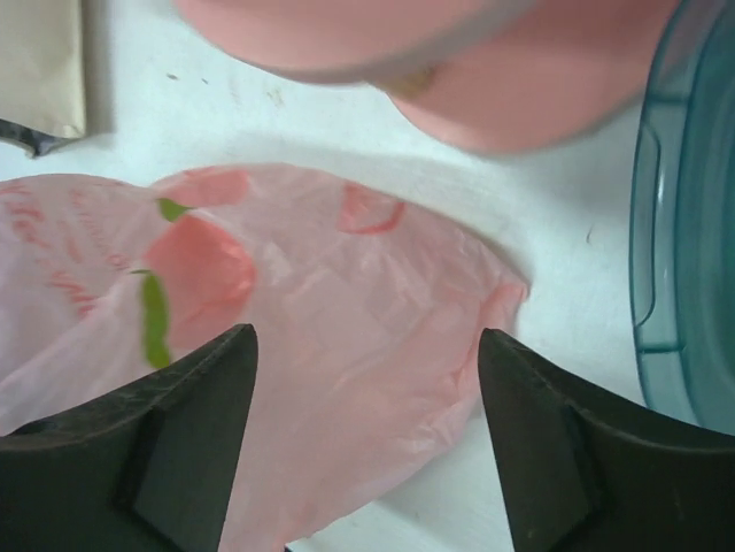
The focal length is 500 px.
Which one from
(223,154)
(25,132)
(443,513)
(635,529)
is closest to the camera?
(635,529)

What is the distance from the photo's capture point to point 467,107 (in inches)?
11.38

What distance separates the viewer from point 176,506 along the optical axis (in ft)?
0.290

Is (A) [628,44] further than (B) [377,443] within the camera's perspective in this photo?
No

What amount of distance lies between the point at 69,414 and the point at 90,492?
25 millimetres

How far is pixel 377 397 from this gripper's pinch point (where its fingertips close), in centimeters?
14.9

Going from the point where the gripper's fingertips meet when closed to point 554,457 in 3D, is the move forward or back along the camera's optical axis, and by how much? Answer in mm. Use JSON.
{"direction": "back", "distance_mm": 63}

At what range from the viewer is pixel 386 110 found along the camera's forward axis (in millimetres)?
346

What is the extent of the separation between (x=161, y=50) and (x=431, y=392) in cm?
39.1

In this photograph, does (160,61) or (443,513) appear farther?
(160,61)

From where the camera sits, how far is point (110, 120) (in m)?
0.501

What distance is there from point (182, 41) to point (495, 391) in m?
0.443

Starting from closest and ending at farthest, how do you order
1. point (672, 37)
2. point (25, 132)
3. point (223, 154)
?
point (672, 37)
point (223, 154)
point (25, 132)

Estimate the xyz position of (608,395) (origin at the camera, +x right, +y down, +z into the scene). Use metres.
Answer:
(0.045, 0.022, 0.092)

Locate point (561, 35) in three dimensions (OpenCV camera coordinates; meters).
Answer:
(0.103, -0.127, 0.260)

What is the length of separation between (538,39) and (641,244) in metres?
0.132

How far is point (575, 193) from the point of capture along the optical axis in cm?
28.7

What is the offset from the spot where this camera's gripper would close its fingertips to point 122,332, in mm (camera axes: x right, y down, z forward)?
(-101, 5, 57)

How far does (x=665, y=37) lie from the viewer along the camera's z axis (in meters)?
0.192

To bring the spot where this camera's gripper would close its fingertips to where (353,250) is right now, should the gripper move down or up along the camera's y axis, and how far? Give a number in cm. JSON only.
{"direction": "up", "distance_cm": 3.1}

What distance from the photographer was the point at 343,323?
10.38 inches

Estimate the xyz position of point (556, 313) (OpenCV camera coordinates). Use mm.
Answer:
(114, 22, 297)

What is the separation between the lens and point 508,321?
0.308 metres

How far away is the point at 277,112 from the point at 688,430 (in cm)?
37.4

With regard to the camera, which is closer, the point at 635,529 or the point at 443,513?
the point at 635,529

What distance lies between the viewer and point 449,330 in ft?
0.986

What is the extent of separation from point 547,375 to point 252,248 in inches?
7.19
